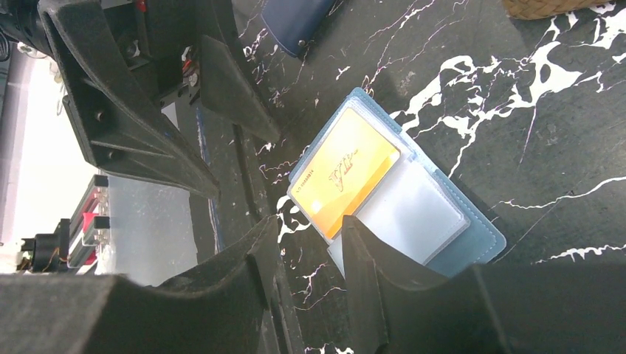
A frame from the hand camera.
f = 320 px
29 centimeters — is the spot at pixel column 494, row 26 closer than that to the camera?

yes

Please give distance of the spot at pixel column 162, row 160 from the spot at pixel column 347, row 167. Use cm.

It's about 12.3 centimeters.

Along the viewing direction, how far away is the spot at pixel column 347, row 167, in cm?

Looks like 23.3 centimeters.

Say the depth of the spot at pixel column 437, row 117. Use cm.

Around 20.9 centimeters.

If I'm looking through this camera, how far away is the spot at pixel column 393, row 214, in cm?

About 20.4 centimeters.

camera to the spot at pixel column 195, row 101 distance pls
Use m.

Roughly 0.465 meters.

